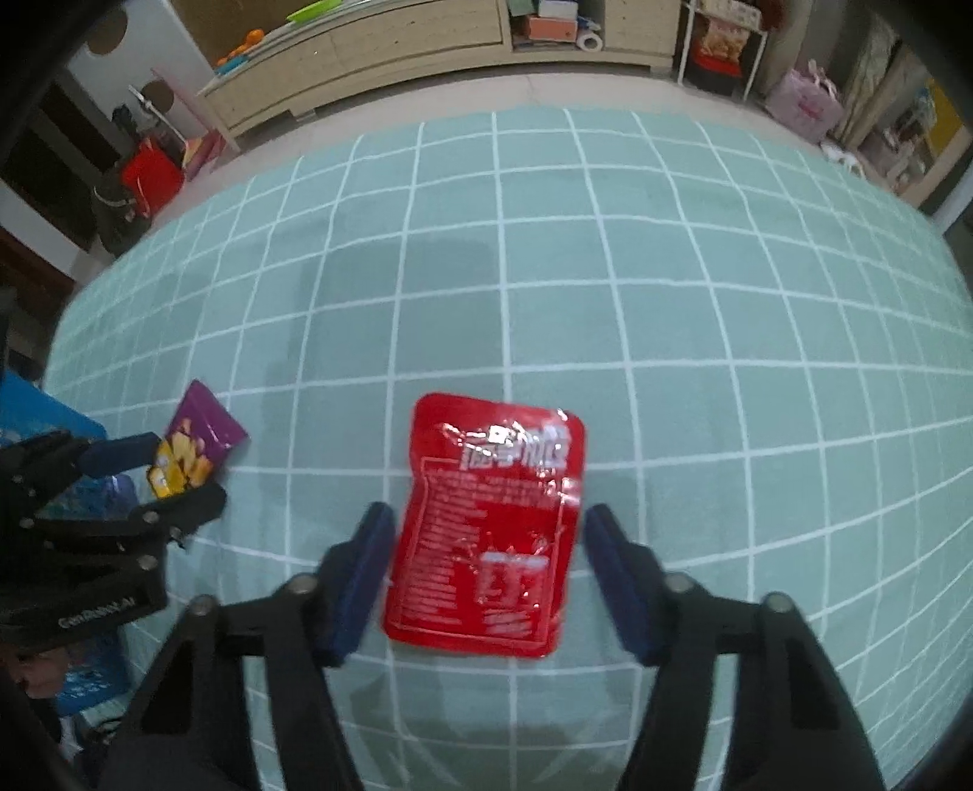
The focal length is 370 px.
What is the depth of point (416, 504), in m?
0.116
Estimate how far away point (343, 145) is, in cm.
18.5
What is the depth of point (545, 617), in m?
0.104
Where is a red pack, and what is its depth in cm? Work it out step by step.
Location: (481, 561)
Edge pixels: (405, 515), (574, 540)
Size in pixels = √((574 - 405)² + (540 - 515)²) = 171 px
Physical size ≈ 5.5 cm
Depth = focal length × physical size / size in pixels = 370 × 5.5 / 171 = 11.9 cm
